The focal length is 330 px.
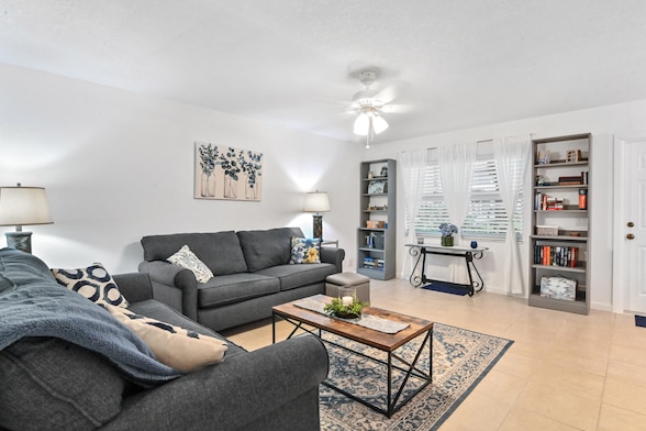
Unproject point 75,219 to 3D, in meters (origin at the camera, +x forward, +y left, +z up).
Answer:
(3.21, 2.31, -0.04)

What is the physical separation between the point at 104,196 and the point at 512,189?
4.85 meters

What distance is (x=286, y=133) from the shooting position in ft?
16.2

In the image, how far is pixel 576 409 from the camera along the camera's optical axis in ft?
6.43

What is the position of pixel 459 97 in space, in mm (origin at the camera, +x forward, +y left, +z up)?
(3533, -1470, 1266)

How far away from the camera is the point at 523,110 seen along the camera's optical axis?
3973mm

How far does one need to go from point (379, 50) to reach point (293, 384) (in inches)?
91.6

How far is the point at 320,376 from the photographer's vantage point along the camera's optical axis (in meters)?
1.31

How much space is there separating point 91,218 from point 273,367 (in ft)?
9.84

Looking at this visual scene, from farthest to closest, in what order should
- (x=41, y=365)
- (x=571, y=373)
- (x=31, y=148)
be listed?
(x=31, y=148) → (x=571, y=373) → (x=41, y=365)

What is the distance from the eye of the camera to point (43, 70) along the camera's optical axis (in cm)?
302

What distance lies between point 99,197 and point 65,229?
40cm

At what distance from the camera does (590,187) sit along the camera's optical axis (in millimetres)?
3828

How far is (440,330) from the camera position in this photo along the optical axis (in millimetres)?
3246

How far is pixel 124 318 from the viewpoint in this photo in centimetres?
130

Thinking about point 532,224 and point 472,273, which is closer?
point 532,224

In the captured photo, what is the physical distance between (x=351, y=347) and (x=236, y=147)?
2859 mm

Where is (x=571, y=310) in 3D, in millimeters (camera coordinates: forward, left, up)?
(3755, -2860, -1091)

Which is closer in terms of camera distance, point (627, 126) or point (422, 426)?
point (422, 426)

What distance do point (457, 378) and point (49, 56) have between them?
157 inches

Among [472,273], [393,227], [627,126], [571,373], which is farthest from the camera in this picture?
[393,227]

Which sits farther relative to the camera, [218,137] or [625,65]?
[218,137]

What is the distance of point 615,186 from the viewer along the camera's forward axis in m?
3.73
